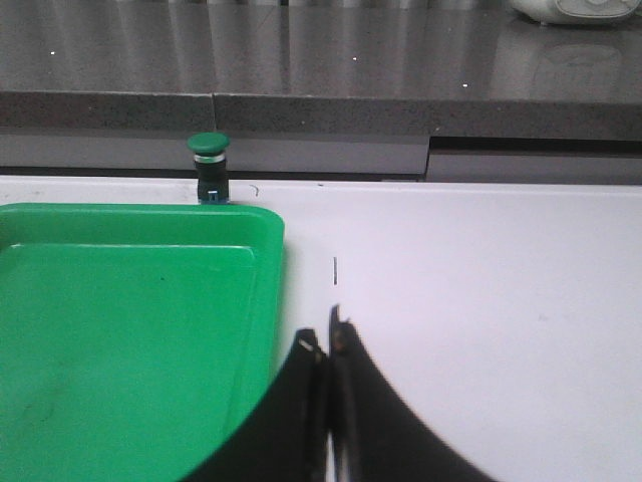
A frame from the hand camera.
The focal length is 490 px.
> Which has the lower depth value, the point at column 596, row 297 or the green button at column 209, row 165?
The point at column 596, row 297
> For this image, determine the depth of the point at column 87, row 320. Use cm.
34.6 centimetres
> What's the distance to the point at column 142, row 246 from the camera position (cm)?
42.6 centimetres
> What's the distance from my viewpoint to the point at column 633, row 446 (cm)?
27.4 centimetres
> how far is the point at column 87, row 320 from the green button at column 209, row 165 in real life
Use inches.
6.6 inches
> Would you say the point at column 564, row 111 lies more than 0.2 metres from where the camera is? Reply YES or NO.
YES
